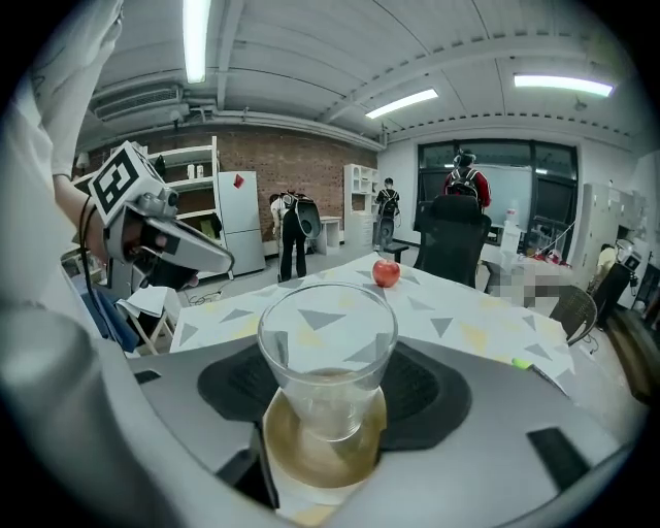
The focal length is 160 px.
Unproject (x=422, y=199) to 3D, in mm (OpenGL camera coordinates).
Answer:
(2234, 1462, -3449)

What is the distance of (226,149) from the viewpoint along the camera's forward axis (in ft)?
6.783

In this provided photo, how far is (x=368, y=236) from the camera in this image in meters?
3.610

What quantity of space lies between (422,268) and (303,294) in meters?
1.232

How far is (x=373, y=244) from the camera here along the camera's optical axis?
12.462 ft

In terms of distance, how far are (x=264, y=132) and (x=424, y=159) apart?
3656mm

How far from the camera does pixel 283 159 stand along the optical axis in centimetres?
268.4

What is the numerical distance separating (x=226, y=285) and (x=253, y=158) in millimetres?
2237

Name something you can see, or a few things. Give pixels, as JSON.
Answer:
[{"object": "clear glass", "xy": [327, 340]}, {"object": "brown saucer", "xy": [306, 468]}]

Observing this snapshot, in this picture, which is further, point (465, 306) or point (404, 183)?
point (404, 183)

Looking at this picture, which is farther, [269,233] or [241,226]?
[269,233]

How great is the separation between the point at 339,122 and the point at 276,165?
5.724 feet

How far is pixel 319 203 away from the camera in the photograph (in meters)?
3.399

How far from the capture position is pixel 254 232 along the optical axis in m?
2.167

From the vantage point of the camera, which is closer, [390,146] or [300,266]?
[300,266]

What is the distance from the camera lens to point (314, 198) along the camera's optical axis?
3296 mm

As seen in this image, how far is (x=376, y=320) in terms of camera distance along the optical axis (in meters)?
0.079

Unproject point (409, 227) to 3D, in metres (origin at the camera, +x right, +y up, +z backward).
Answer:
(1.938, 0.773, -3.644)
